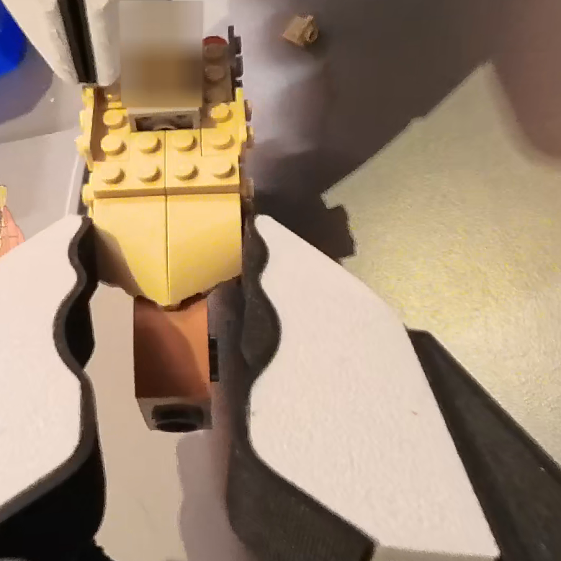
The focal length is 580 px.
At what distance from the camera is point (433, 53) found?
0.580 feet

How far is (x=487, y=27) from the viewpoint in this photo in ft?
0.57

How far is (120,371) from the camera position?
18.9cm

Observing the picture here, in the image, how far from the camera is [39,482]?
0.06 metres

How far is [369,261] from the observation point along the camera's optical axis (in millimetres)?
168

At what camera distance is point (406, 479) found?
0.242 ft

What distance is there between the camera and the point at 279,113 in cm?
19.2

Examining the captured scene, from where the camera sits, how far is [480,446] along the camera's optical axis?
0.263ft

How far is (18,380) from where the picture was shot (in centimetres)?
7.6

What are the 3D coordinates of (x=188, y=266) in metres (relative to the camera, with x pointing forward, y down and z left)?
(0.122, -0.003, 0.021)
